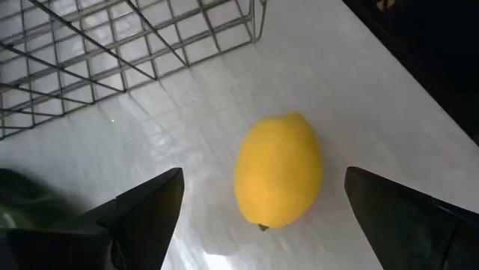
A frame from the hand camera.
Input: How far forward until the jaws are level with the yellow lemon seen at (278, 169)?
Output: 0.3 in
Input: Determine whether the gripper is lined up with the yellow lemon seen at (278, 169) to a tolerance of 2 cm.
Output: Yep
